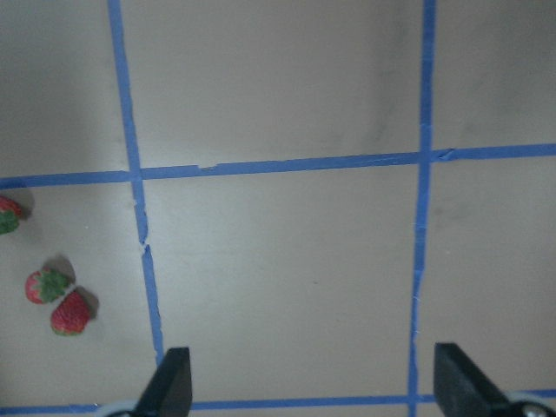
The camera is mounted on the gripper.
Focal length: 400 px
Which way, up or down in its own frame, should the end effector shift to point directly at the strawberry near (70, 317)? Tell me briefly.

Move down.

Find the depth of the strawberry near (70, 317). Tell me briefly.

35.7 cm, roughly.

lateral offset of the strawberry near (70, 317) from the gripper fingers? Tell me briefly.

Roughly 19.9 cm left for the strawberry near (70, 317).

